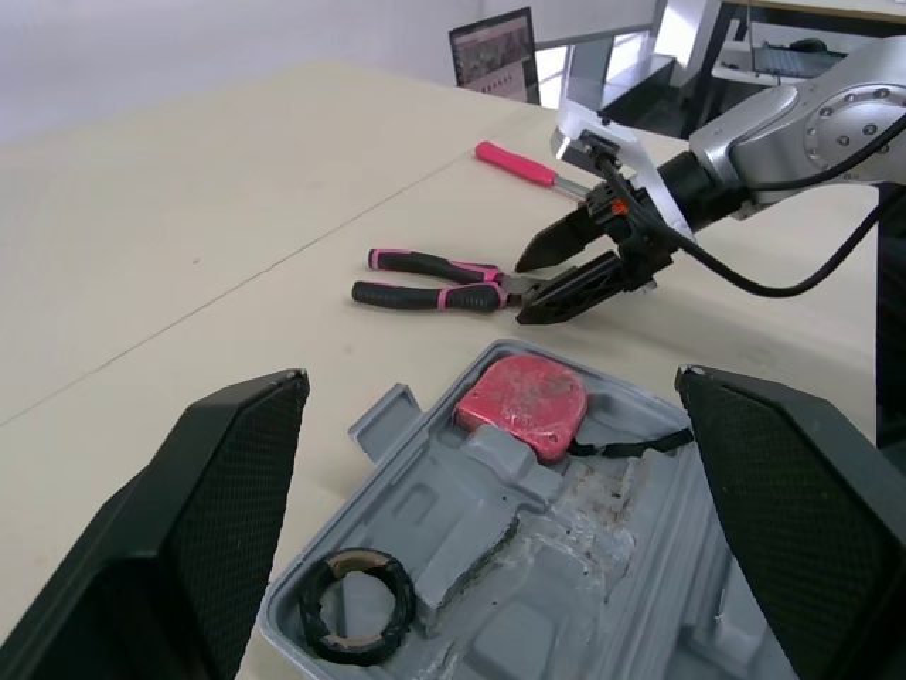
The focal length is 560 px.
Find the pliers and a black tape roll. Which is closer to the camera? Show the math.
Pliers: pixel (486, 289), depth ≈ 37.9 cm
Black tape roll: pixel (370, 650), depth ≈ 19.5 cm
Comparison: 19.5 < 37.9
Closer: black tape roll
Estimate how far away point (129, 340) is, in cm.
34.9
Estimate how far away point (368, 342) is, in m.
0.36
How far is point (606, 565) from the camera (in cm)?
23.3
